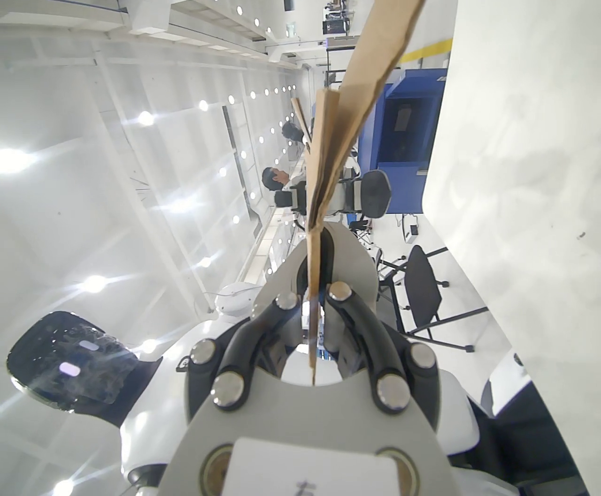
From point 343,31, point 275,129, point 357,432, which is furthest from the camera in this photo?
point 275,129

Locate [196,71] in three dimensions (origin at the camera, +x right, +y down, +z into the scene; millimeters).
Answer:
(-2470, -3621, 4694)

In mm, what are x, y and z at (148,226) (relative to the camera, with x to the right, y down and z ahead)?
(-2726, -162, 3682)

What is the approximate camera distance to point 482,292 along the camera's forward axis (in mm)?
423

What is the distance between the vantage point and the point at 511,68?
34.0 cm

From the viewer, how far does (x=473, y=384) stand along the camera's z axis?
4.612 ft

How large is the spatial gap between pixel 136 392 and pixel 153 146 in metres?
4.612

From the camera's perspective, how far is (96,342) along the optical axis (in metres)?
0.394

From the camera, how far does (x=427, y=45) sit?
6.651 feet

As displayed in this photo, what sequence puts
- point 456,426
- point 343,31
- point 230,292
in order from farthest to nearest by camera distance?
point 343,31 > point 230,292 > point 456,426

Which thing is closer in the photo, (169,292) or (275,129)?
(169,292)

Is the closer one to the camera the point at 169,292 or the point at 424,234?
the point at 424,234

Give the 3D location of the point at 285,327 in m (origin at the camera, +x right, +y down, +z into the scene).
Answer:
(-0.008, 0.033, 0.080)

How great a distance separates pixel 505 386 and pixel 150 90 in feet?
18.241

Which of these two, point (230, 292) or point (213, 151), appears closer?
point (230, 292)

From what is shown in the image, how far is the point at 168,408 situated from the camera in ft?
1.087

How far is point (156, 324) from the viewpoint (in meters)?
3.811

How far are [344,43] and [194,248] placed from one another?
205.17 inches

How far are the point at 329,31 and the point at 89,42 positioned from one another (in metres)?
5.120

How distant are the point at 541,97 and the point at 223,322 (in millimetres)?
687

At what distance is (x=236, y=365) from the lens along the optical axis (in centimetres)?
6.3

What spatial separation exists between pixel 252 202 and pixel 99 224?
403.1cm

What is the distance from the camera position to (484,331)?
53.13 inches
